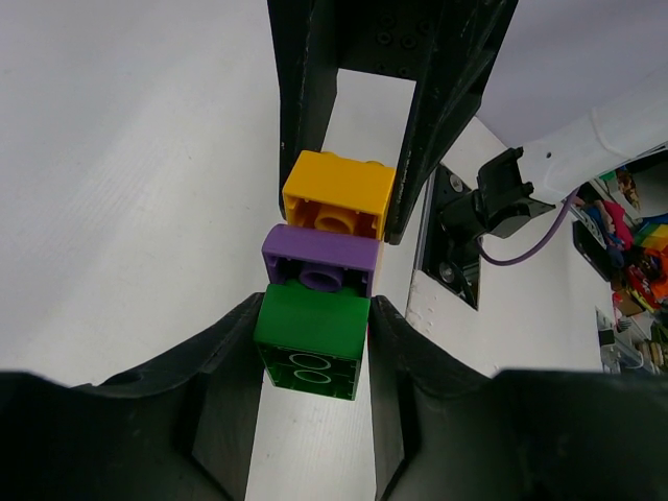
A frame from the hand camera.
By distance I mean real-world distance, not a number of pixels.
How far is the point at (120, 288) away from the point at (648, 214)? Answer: 2.619 metres.
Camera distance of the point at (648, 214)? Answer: 2.139 metres.
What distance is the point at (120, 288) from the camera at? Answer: 0.300 metres.
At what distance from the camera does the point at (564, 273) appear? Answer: 0.786 metres.
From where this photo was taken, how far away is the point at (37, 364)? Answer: 0.257 metres.
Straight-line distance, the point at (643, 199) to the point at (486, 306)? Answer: 2.257 metres.
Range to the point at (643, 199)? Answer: 2.225 metres.
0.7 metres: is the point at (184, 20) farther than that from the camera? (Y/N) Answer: N.
